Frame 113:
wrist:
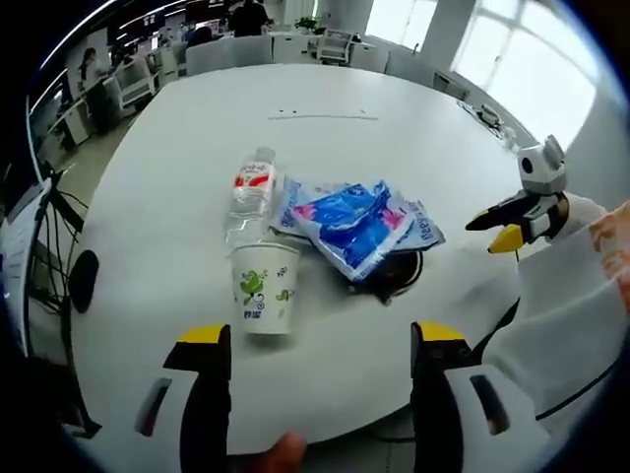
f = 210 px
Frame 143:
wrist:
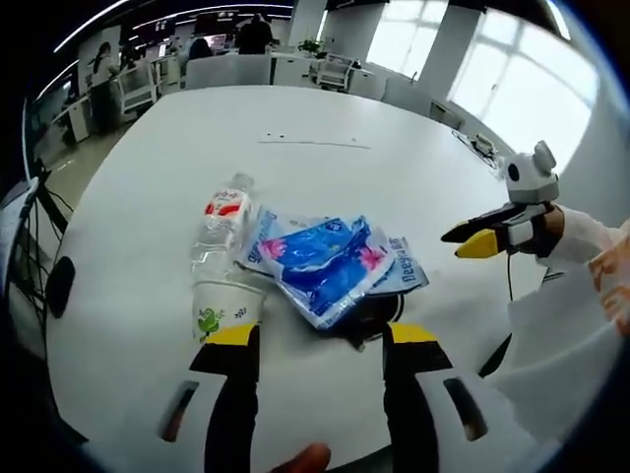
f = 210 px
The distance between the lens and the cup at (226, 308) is 15 centimeters.
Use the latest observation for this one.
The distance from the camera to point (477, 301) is 29 centimeters.
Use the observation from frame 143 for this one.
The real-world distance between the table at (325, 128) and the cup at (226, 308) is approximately 53 centimeters.
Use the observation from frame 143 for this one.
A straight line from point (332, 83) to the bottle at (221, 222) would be 337 centimeters long.
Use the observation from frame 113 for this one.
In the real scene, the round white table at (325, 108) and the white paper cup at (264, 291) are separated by 49 centimeters, point to point.
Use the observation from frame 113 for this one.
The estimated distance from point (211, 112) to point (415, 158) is 52 centimeters.
